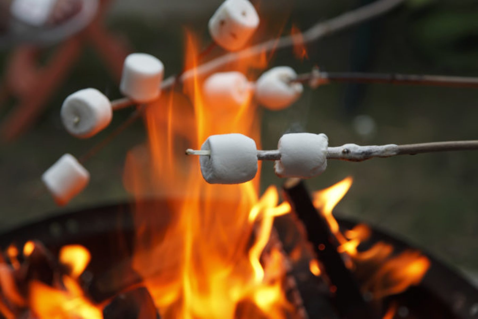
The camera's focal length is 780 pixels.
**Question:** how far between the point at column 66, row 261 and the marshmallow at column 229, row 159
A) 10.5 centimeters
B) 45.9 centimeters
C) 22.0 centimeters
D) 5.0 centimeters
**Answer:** C

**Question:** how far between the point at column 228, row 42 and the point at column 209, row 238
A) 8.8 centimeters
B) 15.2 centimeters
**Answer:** B

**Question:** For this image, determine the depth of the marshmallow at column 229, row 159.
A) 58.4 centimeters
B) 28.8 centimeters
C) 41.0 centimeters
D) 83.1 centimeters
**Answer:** C

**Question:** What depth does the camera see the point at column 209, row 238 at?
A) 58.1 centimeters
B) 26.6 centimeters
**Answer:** A

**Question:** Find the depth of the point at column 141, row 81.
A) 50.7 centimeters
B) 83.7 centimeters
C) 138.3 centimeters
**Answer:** A

